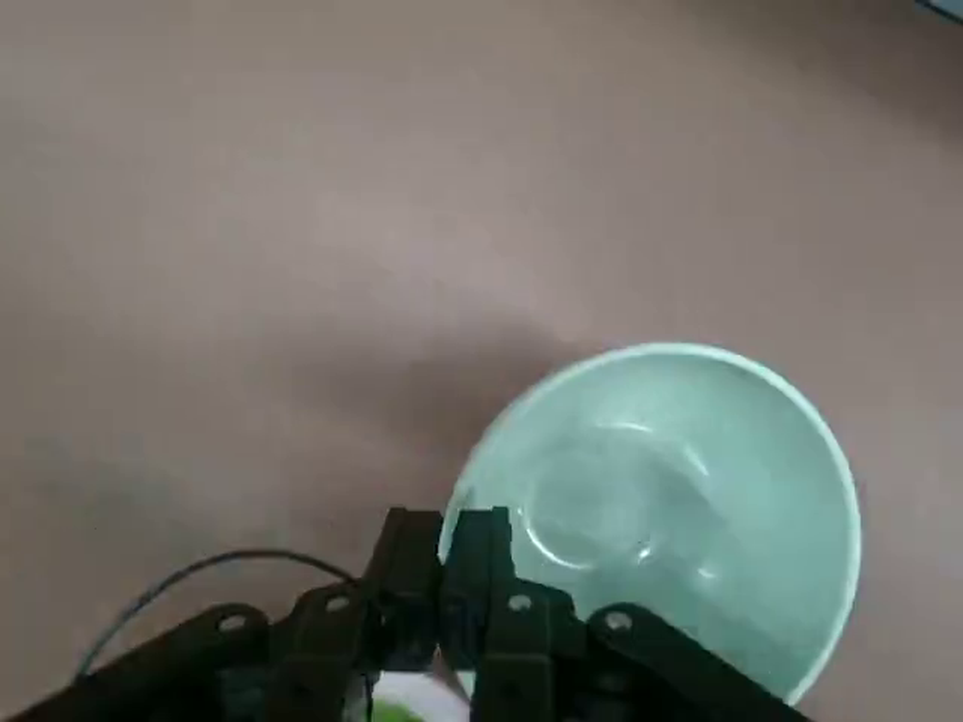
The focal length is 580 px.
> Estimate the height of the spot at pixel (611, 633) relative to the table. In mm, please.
149
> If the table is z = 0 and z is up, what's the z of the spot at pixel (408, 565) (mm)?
125
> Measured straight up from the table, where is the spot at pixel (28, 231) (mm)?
0
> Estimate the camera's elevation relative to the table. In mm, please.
243
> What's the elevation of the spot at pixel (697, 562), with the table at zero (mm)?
67
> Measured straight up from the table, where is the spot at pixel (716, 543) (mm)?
69
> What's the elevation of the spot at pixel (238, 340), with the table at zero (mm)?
0
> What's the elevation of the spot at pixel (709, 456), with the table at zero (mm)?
71
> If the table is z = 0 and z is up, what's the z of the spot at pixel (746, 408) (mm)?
83
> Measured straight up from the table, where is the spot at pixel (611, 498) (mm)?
60
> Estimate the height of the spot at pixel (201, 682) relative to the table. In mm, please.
153
